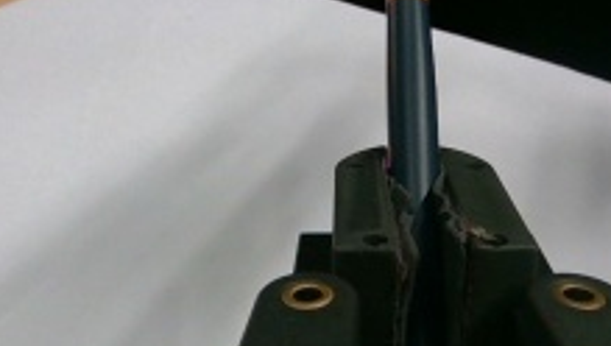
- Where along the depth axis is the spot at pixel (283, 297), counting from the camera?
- 7.1 cm
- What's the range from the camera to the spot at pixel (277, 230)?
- 31.4 cm
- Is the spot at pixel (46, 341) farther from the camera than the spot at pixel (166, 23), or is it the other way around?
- the spot at pixel (166, 23)
